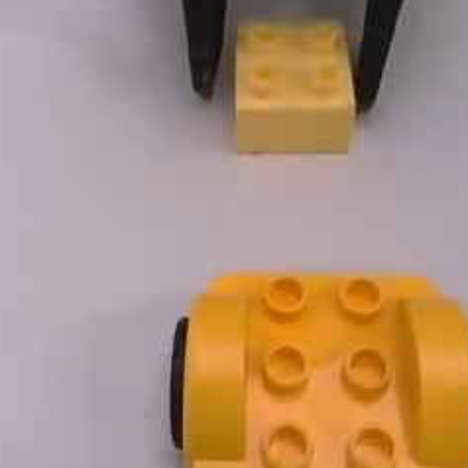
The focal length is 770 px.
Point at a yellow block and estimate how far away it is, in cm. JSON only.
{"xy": [295, 91], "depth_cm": 20.8}
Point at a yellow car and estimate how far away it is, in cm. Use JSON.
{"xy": [331, 406], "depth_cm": 14.8}
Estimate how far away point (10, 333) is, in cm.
18.4
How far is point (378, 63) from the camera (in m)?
0.212
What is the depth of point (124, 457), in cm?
16.4
